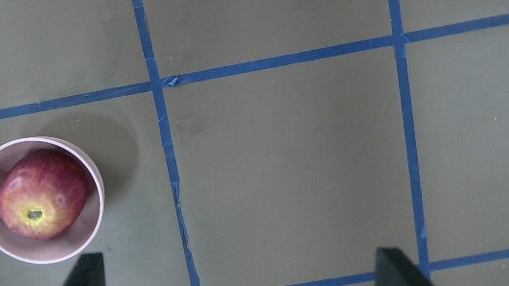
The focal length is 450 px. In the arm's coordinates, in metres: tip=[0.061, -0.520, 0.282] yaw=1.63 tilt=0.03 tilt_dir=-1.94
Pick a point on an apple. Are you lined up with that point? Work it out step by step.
Apple: at (43, 192)
Spot straight below the gripper: (226, 133)
Error right in the picture ≈ -0.158 m
Error up in the picture ≈ -0.038 m
Picture right, in the arm's axes = (cos(yaw), sin(yaw)) = (cos(1.63), sin(1.63)) = (-0.059, 0.998)
Picture up, in the arm's axes = (-sin(yaw), cos(yaw)) = (-0.998, -0.059)
Move = error right × picture right + error up × picture up = -0.158 × (-0.059, 0.998) + (-0.038) × (-0.998, -0.059) = (0.047, -0.155) m
Target = tip + move = (0.061, -0.520) + (0.047, -0.155) = (0.108, -0.675) m
Length of the move = √(0.047² + (-0.155)²) = 0.162 m
Lined up (within 0.02 m)? 0.162 ≥ 0.02, so no
